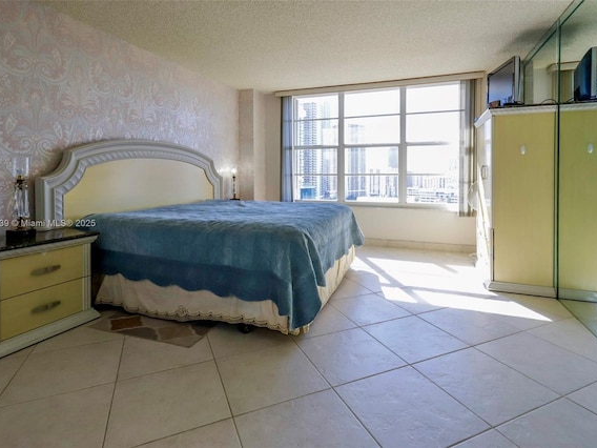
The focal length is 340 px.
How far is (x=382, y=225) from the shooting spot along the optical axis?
17.0ft

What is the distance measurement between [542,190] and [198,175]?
367 cm

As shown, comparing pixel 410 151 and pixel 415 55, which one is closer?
pixel 415 55

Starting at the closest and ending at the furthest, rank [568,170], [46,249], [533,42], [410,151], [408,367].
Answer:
[408,367] < [46,249] < [568,170] < [533,42] < [410,151]

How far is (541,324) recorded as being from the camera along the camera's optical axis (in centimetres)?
234

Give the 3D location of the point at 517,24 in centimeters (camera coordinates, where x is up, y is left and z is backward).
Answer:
(181, -199, -308)

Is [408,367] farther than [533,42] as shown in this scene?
No

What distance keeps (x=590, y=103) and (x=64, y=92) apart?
404 cm

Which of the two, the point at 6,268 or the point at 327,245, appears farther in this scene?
the point at 327,245

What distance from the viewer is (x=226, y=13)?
282 centimetres

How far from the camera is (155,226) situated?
2.42 metres

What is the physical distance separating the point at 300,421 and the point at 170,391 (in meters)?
0.63

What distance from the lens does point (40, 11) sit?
2591 mm

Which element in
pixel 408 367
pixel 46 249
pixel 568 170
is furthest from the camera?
pixel 568 170

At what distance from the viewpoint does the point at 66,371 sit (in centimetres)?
174

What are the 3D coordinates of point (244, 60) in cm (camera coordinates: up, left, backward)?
(191, 63, -395)

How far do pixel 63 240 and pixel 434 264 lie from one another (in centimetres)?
368

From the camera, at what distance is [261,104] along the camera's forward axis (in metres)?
5.54

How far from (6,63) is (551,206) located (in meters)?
4.33

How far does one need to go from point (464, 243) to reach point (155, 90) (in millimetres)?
4382

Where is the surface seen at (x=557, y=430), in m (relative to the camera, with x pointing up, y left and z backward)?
(-0.81, -1.01, -1.33)

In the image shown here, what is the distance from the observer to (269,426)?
135 centimetres

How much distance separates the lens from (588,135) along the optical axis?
250 cm
